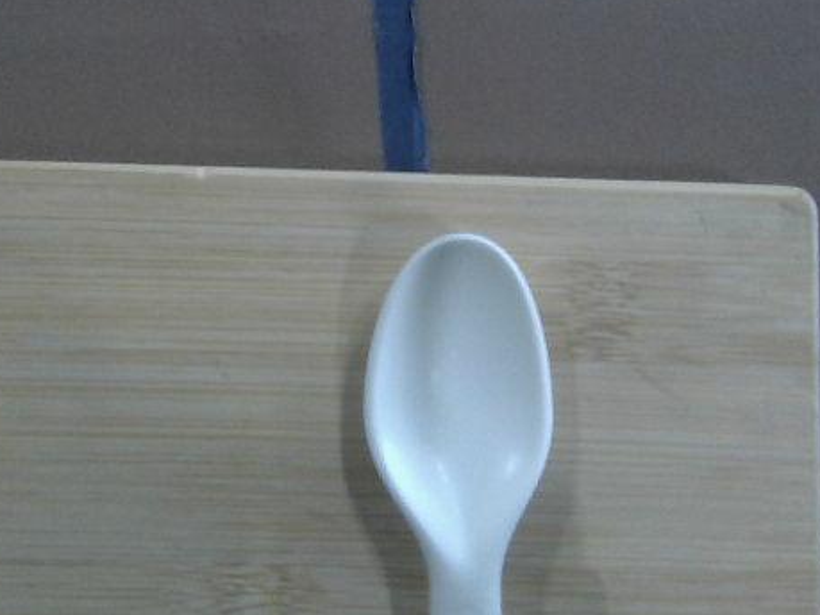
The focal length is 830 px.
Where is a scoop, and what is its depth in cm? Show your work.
Location: (458, 378)
Edge pixels: (367, 433), (551, 433)
Apparent span = 551 - 367 = 184 px
Real span ≈ 3.2 cm
Distance = focal length · real span / apparent span = 830 · 3.2 / 184 = 14.4 cm
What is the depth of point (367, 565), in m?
0.152
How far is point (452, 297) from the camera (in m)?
0.148
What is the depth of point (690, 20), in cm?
17.8
